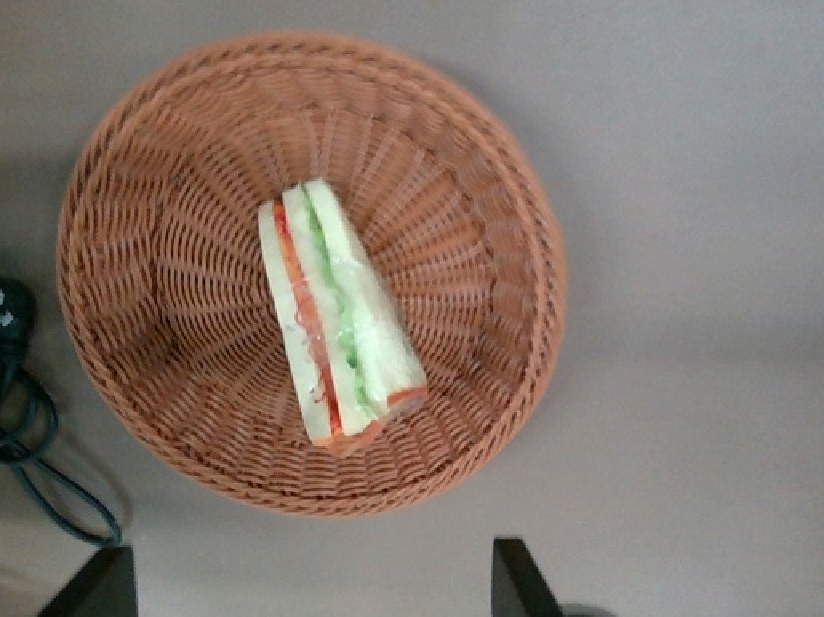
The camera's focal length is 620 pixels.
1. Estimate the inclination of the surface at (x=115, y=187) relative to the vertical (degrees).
Roughly 24°
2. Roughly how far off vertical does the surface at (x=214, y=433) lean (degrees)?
Roughly 31°
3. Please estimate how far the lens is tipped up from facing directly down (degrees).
Roughly 20°
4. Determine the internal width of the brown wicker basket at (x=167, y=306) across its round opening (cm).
Roughly 27.1 cm
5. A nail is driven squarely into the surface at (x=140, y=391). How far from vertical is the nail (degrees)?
Roughly 59°
